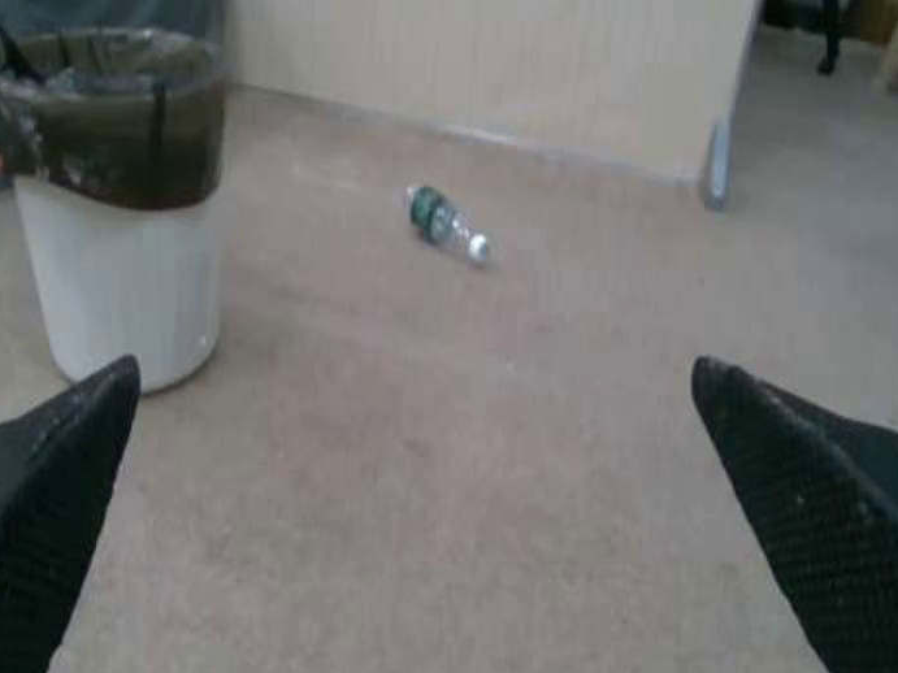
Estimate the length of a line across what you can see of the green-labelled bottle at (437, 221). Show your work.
Physical span ≈ 16.6 cm
Endpoints: (406, 189), (480, 266)
Span in the image = √((480 − 406)² + (266 − 189)²) = 107 px
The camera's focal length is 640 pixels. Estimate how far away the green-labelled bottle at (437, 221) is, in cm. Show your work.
Depth = focal length × physical span / span in the image = 640 × 16.6 / 107 = 99.3 cm
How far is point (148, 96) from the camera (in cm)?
56.6
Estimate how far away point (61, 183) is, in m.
0.58
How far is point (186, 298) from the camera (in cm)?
68.2
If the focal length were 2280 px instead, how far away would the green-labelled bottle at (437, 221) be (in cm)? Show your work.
Depth = focal length × physical span / span in the image = 2280 × 16.6 / 107 = 353.7 cm
